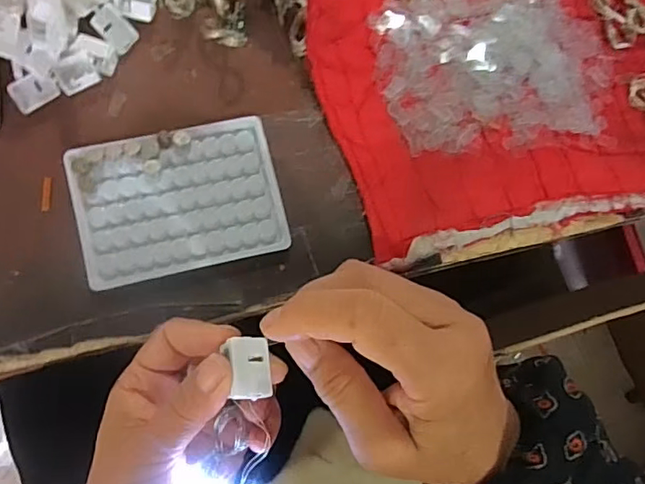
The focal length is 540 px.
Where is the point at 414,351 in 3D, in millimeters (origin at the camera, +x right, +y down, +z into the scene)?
(33, 41, 194)

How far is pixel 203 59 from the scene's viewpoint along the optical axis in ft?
1.274

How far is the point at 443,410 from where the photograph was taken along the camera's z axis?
201 mm

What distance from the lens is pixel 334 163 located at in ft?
1.253

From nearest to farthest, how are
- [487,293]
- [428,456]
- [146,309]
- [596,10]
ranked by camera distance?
[428,456]
[146,309]
[596,10]
[487,293]

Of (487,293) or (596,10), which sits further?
(487,293)

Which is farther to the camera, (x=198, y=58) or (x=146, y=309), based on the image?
(x=198, y=58)

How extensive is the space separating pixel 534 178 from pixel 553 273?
0.852m

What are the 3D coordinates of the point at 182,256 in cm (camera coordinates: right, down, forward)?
(-9.2, 1.1, 35.0)

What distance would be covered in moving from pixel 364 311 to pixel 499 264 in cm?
93.1

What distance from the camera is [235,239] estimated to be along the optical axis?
14.05 inches

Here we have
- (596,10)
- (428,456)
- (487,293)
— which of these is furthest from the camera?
(487,293)

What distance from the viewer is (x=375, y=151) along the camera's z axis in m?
0.385

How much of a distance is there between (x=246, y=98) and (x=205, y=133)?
0.041 metres

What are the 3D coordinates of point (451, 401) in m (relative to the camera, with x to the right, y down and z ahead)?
(0.049, 0.061, 0.201)

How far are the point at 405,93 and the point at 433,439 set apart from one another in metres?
0.262

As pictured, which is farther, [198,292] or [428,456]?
[198,292]

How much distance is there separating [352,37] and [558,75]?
15.3cm

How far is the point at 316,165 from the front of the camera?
38.0cm

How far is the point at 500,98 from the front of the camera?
1.317 feet

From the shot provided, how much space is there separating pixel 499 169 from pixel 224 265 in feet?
0.676

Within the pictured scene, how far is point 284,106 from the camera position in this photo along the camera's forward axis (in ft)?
1.270

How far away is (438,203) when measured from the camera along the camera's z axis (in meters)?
0.380
